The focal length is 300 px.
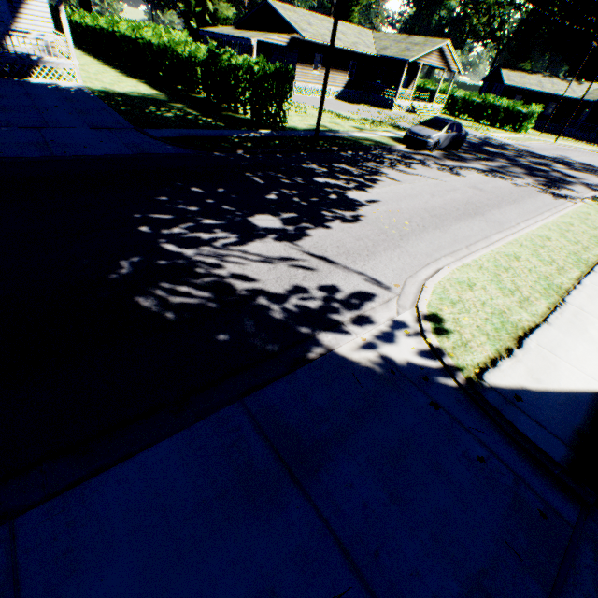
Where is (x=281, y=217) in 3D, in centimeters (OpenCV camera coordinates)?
(-45, -213, 777)

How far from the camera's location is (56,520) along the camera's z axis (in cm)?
250

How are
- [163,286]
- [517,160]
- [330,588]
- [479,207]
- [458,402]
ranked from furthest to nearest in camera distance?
[517,160]
[479,207]
[163,286]
[458,402]
[330,588]

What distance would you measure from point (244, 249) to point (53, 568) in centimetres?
513

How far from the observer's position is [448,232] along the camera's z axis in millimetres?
8820

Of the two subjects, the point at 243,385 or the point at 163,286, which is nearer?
the point at 243,385

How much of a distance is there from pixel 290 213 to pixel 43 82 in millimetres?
18300

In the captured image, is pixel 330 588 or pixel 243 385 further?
pixel 243 385

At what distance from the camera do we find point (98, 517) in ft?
8.40

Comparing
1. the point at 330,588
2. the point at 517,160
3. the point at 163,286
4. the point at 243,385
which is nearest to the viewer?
the point at 330,588

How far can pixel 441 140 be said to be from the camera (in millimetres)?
17734

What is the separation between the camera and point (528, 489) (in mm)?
3338

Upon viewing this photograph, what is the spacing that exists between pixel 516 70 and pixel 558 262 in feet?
189

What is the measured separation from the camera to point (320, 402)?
3760mm

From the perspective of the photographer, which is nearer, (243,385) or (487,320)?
(243,385)

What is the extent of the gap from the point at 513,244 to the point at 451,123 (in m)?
13.2

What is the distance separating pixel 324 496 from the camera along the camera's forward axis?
2930 mm

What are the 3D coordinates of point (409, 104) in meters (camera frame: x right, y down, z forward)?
(12.57, -22.11, 33.94)

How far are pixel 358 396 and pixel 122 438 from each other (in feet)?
8.94

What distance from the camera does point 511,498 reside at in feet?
10.6

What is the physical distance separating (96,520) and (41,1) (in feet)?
93.5

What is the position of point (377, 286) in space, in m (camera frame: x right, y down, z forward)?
(1.56, -0.25, 5.99)

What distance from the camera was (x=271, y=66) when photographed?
45.4ft
